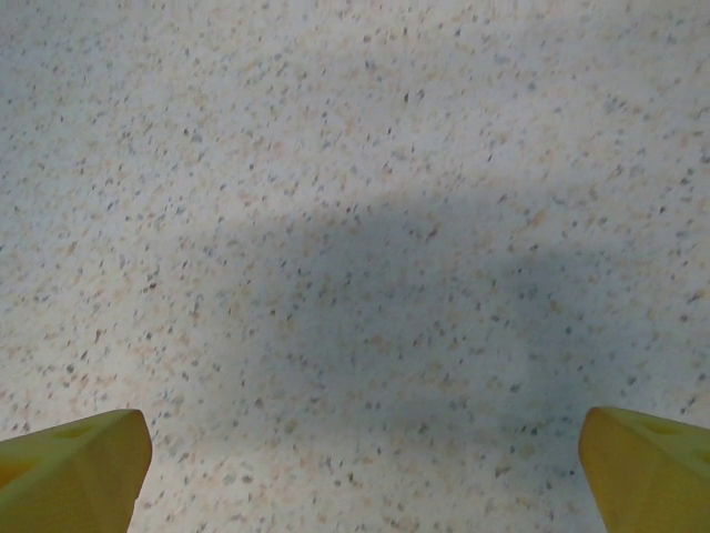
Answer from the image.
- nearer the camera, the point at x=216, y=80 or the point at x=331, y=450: The point at x=331, y=450.
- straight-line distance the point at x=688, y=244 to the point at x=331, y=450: 14 cm.
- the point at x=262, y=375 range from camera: 15 cm.
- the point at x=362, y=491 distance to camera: 14 cm.
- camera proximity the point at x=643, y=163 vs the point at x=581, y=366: The point at x=581, y=366.
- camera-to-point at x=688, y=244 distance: 15 cm.
